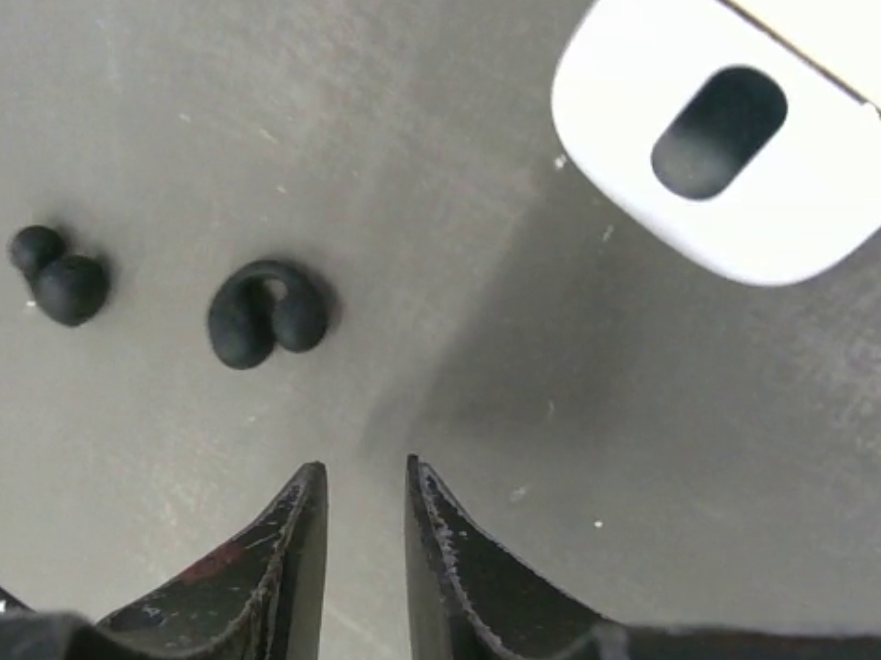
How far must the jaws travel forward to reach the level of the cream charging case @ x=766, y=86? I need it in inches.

0.5 in

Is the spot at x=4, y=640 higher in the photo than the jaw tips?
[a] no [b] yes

a

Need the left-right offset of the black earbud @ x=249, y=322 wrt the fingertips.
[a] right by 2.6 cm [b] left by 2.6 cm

b

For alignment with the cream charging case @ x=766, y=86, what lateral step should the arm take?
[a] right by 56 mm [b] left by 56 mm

a

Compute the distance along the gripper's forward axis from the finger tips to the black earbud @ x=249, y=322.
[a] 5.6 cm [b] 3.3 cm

b

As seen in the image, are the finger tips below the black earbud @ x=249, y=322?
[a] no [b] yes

b

